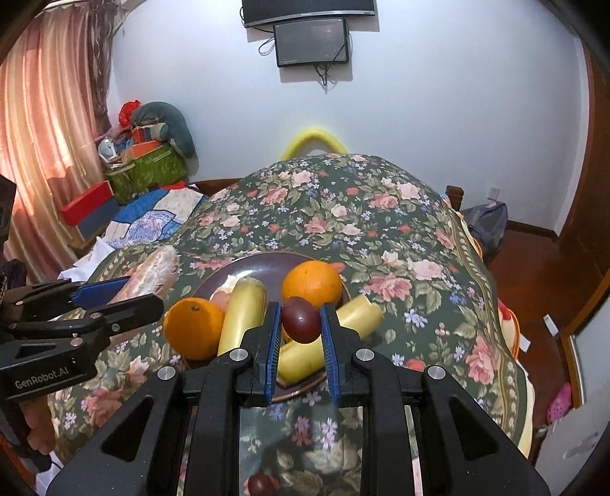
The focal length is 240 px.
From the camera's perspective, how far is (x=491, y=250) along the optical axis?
3.201 ft

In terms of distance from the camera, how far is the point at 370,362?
73mm

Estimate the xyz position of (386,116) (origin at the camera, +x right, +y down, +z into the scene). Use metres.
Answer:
(0.500, -0.769, 1.105)

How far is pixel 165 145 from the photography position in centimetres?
133.3

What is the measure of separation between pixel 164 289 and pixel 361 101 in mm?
1360

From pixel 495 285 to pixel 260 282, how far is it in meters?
0.372

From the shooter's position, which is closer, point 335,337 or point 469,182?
point 335,337

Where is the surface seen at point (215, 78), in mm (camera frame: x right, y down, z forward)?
(-523, -1108, 1134)

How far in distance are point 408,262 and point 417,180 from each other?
0.328 meters

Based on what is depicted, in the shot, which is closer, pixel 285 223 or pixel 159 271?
pixel 159 271

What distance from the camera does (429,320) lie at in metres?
0.230

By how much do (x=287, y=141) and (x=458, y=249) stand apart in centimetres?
124.2

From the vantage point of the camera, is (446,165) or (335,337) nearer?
(335,337)

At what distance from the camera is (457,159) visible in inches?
44.25

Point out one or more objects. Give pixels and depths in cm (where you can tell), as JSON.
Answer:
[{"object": "wall-mounted screen", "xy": [312, 40]}, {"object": "small dark-red passion fruit", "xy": [301, 319], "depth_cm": 10.9}, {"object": "pink curtain", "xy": [50, 126]}]

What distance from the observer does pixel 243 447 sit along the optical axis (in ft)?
0.469

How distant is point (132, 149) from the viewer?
1110 millimetres

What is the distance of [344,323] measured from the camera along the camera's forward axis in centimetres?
18.5
